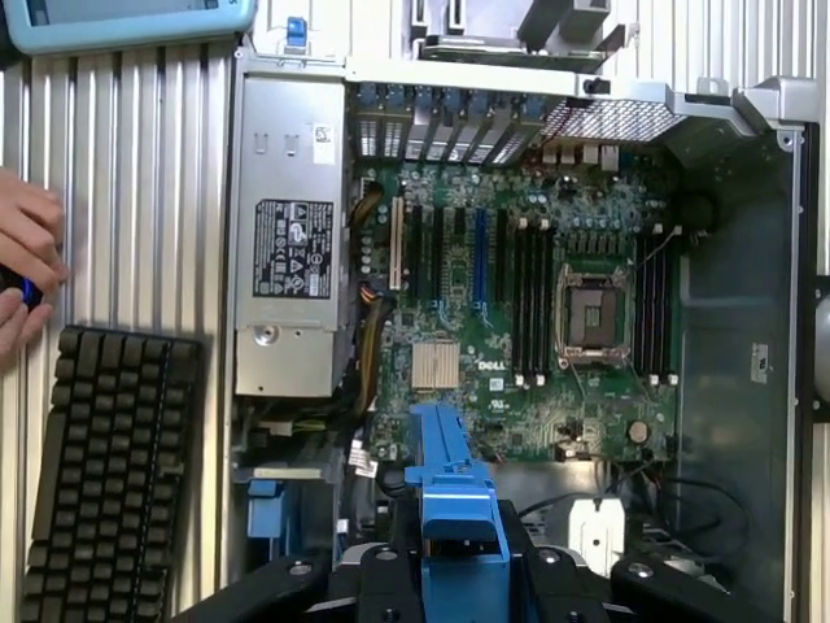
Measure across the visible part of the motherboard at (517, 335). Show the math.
Actual span ≈ 28.8 cm
Edges: (517, 166), (517, 460)
Span in pixels = 460 − 166 = 294 px
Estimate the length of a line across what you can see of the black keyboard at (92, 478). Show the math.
Actual span ≈ 12.0 cm
Edges: (42, 471), (179, 492)
Span in pixels = √((179 − 42)² + (492 − 471)²) = 139 px
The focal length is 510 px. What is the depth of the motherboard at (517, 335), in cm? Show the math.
Distance from the camera = focal length × actual span ÷ span in pixels = 510 × 28.8 ÷ 294 = 50.0 cm
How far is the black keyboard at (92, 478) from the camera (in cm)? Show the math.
Distance from the camera = focal length × actual span ÷ span in pixels = 510 × 12.0 ÷ 139 = 44.0 cm
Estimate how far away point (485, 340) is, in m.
0.496
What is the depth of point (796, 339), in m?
0.364
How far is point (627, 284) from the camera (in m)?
0.509
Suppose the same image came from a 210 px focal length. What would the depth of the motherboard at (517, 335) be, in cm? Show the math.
Distance from the camera = focal length × actual span ÷ span in pixels = 210 × 28.8 ÷ 294 = 20.6 cm
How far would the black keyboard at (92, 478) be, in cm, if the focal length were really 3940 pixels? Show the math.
Distance from the camera = focal length × actual span ÷ span in pixels = 3940 × 12.0 ÷ 139 = 340.1 cm
